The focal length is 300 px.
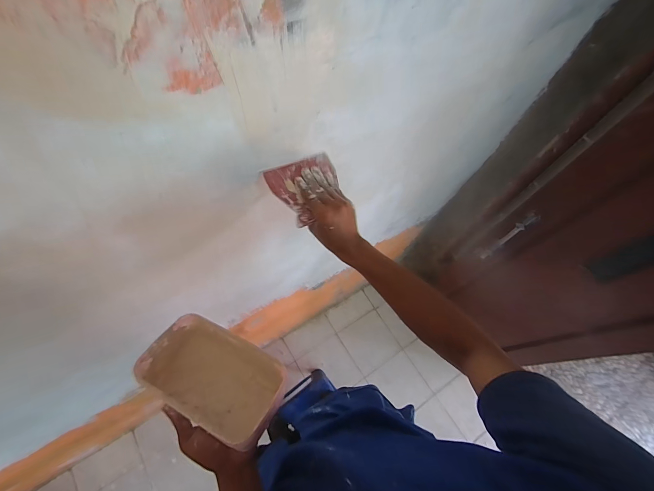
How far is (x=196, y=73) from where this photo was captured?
29.6 cm

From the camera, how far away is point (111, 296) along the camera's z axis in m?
0.512

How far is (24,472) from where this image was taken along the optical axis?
4.097 feet

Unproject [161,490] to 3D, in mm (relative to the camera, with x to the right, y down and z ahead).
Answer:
(-829, 1224, 1489)

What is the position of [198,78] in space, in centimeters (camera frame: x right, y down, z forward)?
(-13.0, -16.9, 30.0)

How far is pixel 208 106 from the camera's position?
1.081 feet

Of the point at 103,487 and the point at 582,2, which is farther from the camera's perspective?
the point at 103,487

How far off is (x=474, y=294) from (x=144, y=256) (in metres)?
1.660

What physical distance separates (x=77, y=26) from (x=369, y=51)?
1.025ft

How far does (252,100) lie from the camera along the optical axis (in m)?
0.356

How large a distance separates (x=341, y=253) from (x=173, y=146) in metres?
0.268

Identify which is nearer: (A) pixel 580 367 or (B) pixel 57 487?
(B) pixel 57 487

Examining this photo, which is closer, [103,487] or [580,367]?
[103,487]

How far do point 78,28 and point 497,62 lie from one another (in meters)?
0.707

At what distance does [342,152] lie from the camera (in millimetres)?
560

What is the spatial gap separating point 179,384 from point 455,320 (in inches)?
15.66

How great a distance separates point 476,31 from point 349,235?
40.7 centimetres

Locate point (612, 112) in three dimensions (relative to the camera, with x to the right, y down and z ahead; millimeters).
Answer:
(763, -355, 793)

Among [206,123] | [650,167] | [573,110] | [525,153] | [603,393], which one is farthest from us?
[603,393]

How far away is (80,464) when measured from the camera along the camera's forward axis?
1.440 metres

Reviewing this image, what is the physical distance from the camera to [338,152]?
1.814 ft

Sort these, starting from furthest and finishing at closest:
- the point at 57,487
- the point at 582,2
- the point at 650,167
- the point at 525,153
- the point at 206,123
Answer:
the point at 57,487, the point at 525,153, the point at 650,167, the point at 582,2, the point at 206,123

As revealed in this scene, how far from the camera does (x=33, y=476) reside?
4.217ft
